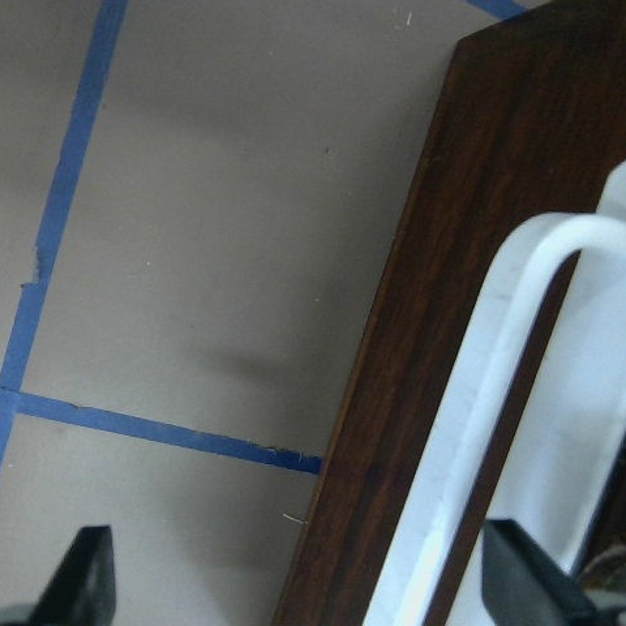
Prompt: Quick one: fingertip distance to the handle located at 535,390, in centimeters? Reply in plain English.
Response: Straight-line range from the fingertips to the handle located at 535,390: 7.4 centimeters.

